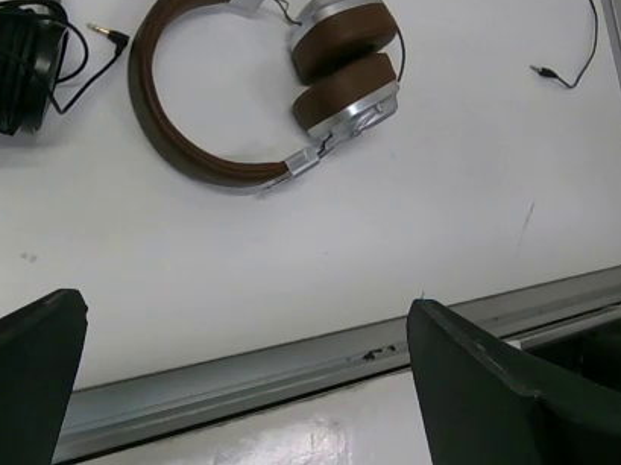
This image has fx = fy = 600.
I wonder if the point at (606, 189) is further away from the camera than the point at (374, 433).

yes

Distance from camera to the point at (588, 117): does it exceed 12 inches?

yes

What depth does the camera see the point at (551, 294) at? Give it in inches.

24.4 inches

Please verify whether the lens is less than 9 inches from the point at (254, 246).

no

How far from the camera would you say the point at (167, 360) is? Give it in inches.

15.2 inches

Let me know the depth of the point at (333, 76). Give it in inches.

16.7 inches

Now find how far the point at (254, 246) is from the point at (551, 294). Give it in inches.

13.5 inches

